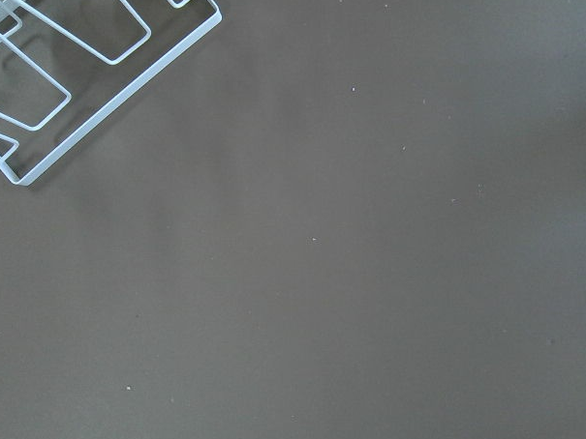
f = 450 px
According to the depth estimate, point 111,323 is 0.383 metres from the camera.
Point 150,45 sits 0.389 metres from the camera.
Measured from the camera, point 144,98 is 0.388 metres away.
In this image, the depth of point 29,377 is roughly 0.384 metres.
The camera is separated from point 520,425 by 0.369 metres.
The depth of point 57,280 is 0.386 metres.
